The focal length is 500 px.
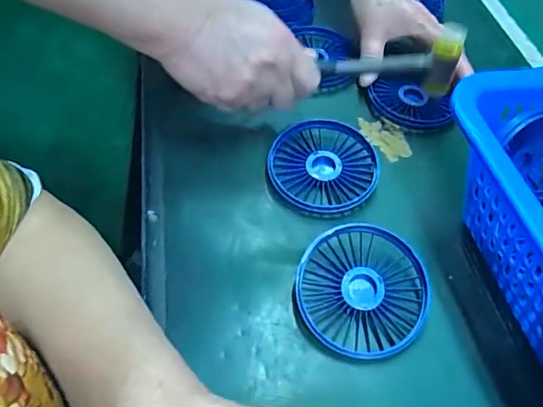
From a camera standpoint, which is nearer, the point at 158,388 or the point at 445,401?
the point at 158,388

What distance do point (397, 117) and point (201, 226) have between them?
20.6cm

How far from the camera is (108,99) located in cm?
51.7

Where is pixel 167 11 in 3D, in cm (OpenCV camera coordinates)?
(-7.0, -13.1, 34.2)

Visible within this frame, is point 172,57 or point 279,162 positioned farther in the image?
point 279,162

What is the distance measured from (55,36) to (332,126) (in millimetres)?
252

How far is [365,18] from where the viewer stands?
1.606 feet

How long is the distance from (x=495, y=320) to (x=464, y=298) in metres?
0.025

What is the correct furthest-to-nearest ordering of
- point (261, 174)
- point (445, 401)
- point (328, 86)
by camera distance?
point (328, 86), point (261, 174), point (445, 401)

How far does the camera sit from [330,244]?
0.358 metres

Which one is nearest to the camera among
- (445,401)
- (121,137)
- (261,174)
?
(445,401)

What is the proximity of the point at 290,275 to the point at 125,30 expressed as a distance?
20.6cm

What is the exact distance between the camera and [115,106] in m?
0.526

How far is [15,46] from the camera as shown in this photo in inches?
18.05

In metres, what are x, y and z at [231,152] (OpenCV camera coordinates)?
(-0.032, -0.043, 0.427)

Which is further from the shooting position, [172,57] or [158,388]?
[172,57]

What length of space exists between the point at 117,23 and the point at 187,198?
0.136 m

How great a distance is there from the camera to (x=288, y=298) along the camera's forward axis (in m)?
0.350

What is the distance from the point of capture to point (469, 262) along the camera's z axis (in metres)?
0.377

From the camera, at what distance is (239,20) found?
1.208 feet

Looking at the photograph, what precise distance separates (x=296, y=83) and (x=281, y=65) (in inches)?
0.81

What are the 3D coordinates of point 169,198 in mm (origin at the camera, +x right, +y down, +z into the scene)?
(-78, -5, 399)

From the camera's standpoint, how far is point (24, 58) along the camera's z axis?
0.472 metres
